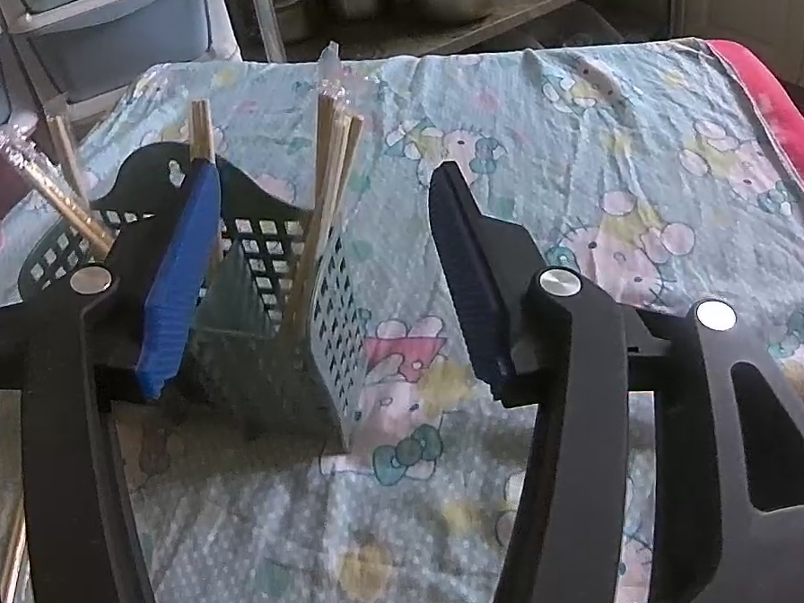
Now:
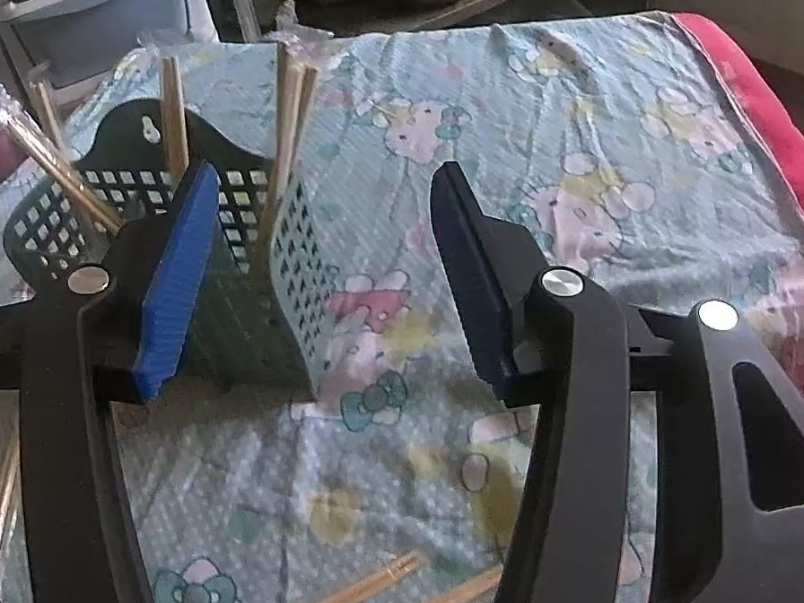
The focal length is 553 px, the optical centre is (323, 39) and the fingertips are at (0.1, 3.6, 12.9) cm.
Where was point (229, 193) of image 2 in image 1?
[261, 241]
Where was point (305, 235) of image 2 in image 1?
[343, 290]
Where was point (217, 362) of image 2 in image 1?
[242, 407]
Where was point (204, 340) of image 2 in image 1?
[225, 381]
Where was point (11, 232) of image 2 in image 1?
[27, 276]
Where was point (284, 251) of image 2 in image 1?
[323, 311]
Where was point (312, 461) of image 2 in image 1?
[343, 516]
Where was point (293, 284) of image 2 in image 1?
[331, 342]
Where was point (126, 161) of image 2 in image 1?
[149, 202]
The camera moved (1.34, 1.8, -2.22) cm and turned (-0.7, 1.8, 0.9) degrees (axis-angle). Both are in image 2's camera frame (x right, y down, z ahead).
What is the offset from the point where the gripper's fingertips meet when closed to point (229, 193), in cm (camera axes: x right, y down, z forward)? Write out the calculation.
Match in image 1: (261, 241)
Lens distortion: too large to triangulate
Depth by eye ≈ 30.3 cm
Right of the camera ≈ -5.4 cm
Down from the camera ≈ 8.7 cm
From the fingertips = (right, down, depth) - fingertips = (-5.4, 8.7, 30.3) - (0.1, 3.6, 12.9) = (-5.5, 5.1, 17.4) cm
Between the fingers? no
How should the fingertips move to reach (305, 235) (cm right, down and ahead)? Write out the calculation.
Match in image 1: (343, 290)
Lens distortion: too large to triangulate
Depth by eye ≈ 28.3 cm
Right of the camera ≈ -1.0 cm
Down from the camera ≈ 10.5 cm
From the fingertips = (right, down, depth) - fingertips = (-1.0, 10.5, 28.3) - (0.1, 3.6, 12.9) = (-1.1, 6.9, 15.4) cm
Between the fingers? no
